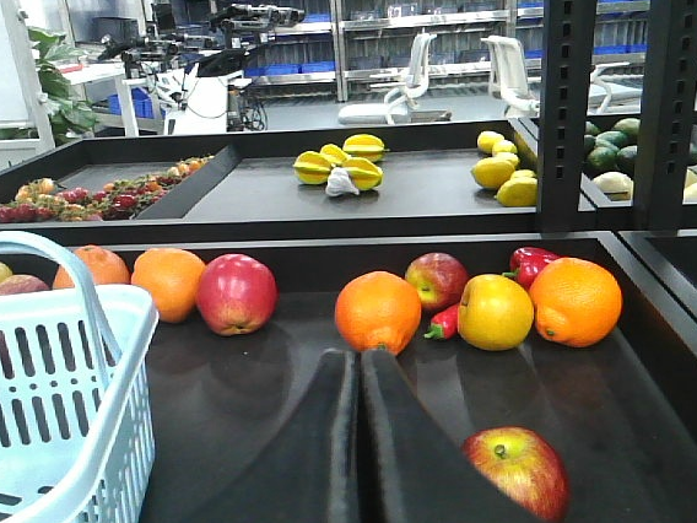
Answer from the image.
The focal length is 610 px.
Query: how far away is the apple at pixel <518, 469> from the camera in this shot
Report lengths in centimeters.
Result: About 40.1 cm from the camera.
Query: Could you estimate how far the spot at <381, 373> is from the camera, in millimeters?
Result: Its depth is about 104 mm.
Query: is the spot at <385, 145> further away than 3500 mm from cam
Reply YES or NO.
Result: NO
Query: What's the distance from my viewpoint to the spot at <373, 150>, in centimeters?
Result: I'd estimate 147.9 cm.
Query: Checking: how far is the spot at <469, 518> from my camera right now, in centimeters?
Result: 6.5 cm.
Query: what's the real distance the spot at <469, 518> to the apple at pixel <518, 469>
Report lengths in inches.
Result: Approximately 14.5 in.
